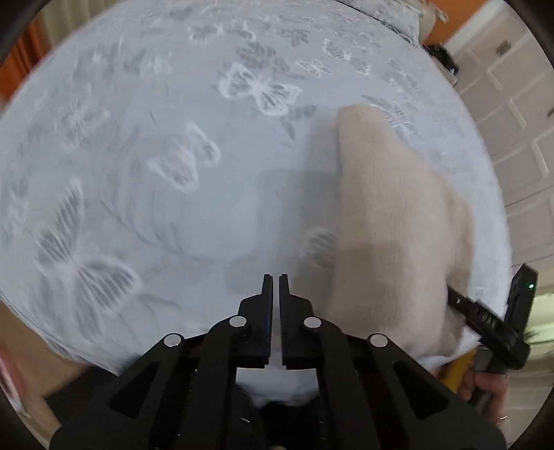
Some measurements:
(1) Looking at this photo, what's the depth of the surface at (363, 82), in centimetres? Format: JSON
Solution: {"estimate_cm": 32.9}
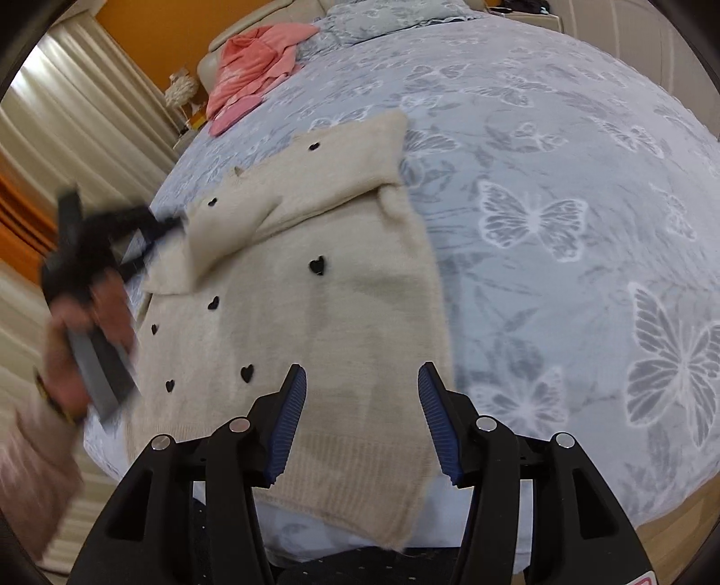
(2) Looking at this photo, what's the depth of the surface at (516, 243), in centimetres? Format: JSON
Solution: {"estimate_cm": 20.6}
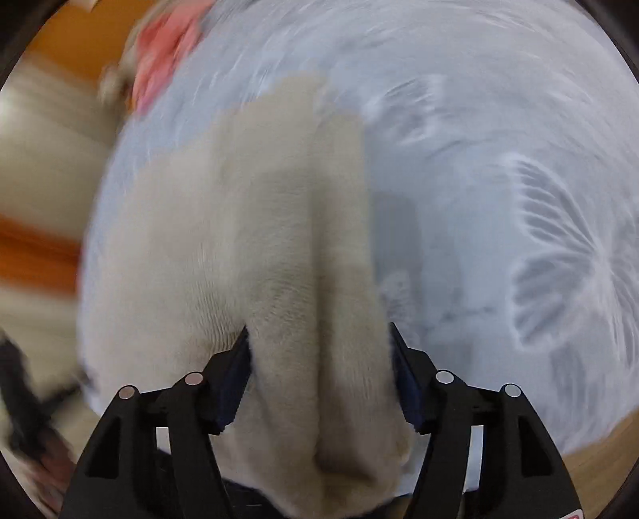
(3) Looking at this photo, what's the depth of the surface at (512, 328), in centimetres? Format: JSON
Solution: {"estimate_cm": 9.5}
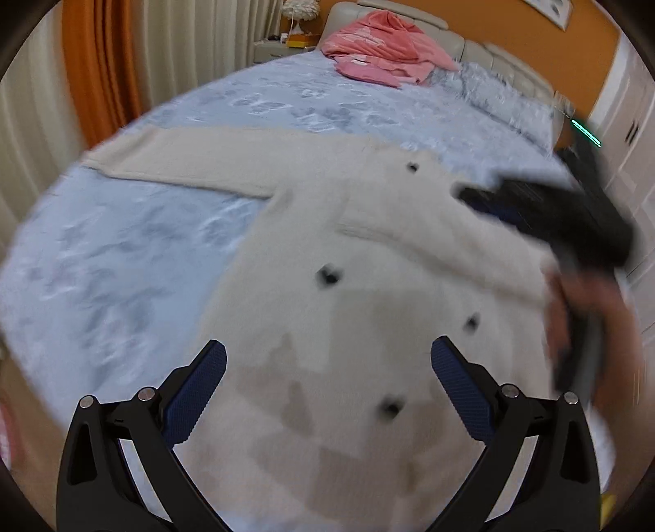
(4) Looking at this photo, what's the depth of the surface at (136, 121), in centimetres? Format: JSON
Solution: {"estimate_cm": 37.1}
